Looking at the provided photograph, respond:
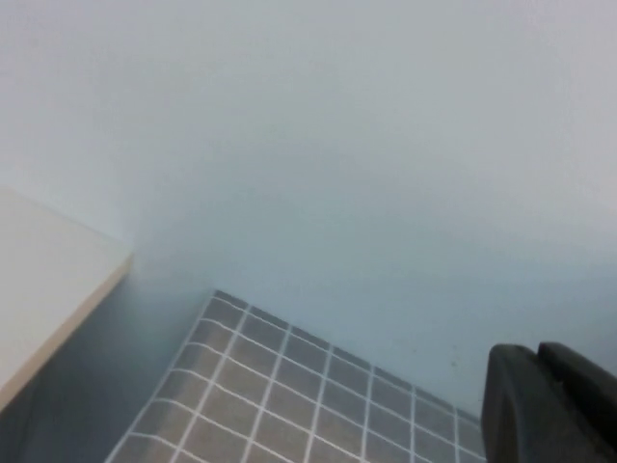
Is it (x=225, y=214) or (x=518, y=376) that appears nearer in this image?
(x=518, y=376)

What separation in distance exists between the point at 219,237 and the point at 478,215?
0.262 m

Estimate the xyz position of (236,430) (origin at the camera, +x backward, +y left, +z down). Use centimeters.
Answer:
(-49.9, 5.8, 16.3)

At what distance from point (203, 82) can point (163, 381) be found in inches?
10.85

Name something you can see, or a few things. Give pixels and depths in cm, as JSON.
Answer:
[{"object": "pale board", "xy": [43, 290], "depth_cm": 54.6}]

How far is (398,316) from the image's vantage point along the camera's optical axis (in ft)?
2.004

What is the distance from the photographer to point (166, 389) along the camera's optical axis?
0.505 meters

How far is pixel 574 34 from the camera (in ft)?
1.538

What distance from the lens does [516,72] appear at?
0.489 meters

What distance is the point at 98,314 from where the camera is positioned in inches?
26.71

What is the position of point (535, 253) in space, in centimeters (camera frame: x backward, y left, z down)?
(-55.3, -21.8, 1.3)

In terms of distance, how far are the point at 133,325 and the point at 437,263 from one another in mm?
353

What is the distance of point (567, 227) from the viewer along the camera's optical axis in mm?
537

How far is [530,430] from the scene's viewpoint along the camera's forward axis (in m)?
0.080

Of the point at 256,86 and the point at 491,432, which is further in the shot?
the point at 256,86

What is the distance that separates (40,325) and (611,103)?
0.518m

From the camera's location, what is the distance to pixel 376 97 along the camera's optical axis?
518 mm

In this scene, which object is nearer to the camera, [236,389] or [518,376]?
[518,376]
